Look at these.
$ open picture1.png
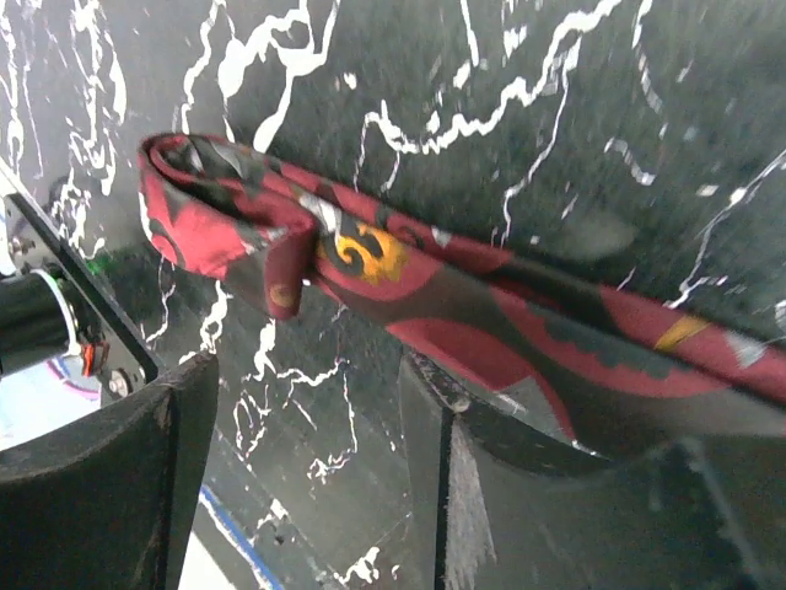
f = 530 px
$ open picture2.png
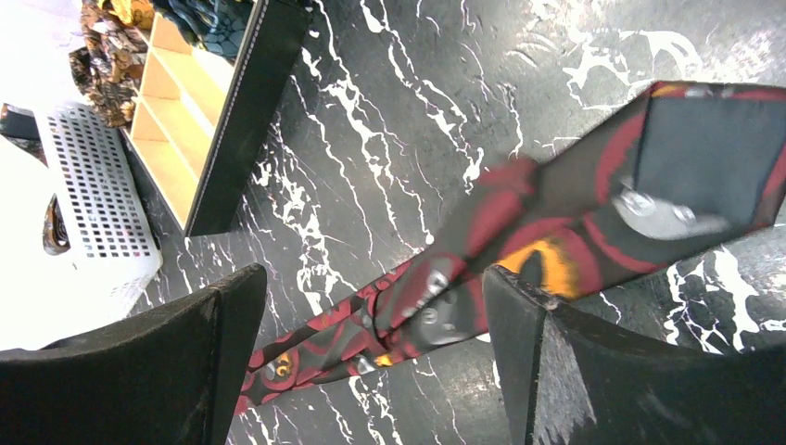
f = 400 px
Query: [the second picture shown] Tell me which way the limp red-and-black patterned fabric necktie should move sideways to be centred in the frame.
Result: left
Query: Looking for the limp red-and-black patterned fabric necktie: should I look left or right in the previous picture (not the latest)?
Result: left
